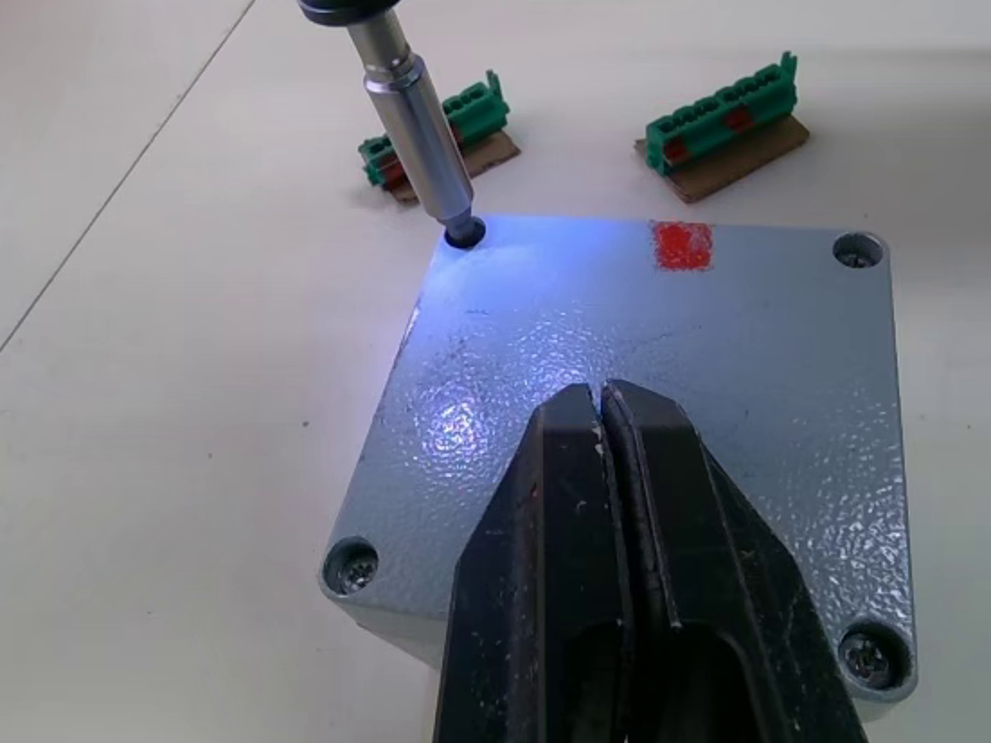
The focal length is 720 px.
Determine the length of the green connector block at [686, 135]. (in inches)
Roughly 1.9 in

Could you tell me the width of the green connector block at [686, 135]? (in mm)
Roughly 14 mm

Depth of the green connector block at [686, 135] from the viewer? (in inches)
Roughly 7.8 in

